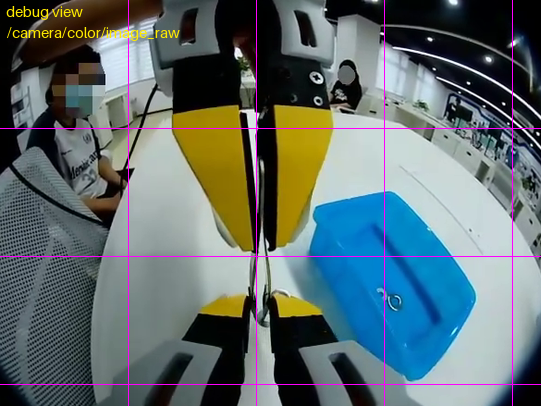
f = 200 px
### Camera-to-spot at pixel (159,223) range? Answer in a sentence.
The z-distance from the camera to the spot at pixel (159,223) is 0.207 m.

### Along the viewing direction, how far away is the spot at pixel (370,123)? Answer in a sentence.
Along the camera's viewing axis, the spot at pixel (370,123) is 0.686 m out.

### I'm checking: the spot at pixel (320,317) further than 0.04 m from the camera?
Yes

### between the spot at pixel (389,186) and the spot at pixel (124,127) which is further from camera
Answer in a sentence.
Of the spot at pixel (389,186) and the spot at pixel (124,127), the camera is farther from the spot at pixel (124,127).

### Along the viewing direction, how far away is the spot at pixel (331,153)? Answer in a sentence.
The distance between the lens and the spot at pixel (331,153) is 0.391 m.

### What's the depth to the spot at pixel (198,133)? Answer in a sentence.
Looking through the camera, the spot at pixel (198,133) is about 0.050 m away.

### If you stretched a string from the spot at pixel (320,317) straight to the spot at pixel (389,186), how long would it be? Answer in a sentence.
The 3D distance between the spot at pixel (320,317) and the spot at pixel (389,186) comes to 0.320 m.

